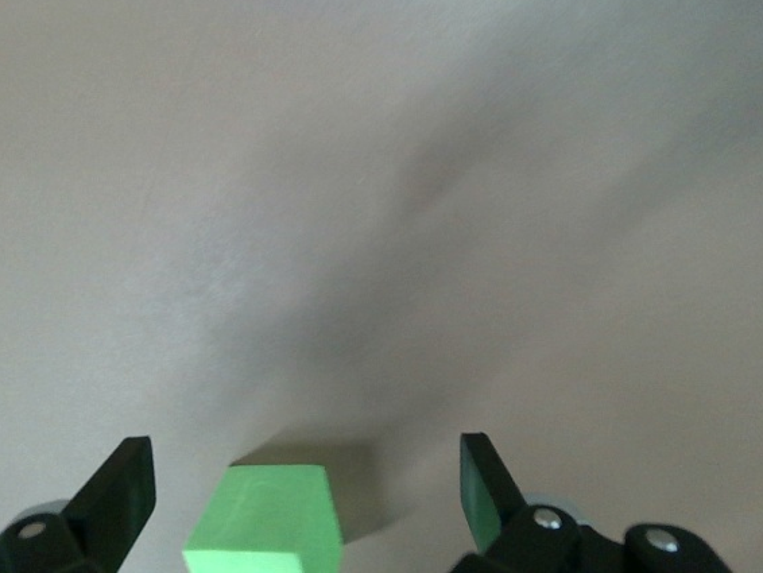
To aim straight at the green block, how far up or down in the gripper frame should the gripper travel?
a: 8.8 centimeters down
b: 8.8 centimeters up
-> a
Find the left/right offset of the green block relative to the tips of the gripper.
a: 2.6 centimeters to the right
b: 2.6 centimeters to the left
-> b
Could you estimate how far the green block is from the camera?
a: 59.0 centimeters
b: 39.5 centimeters
c: 26.4 centimeters
d: 88.0 centimeters
-> c
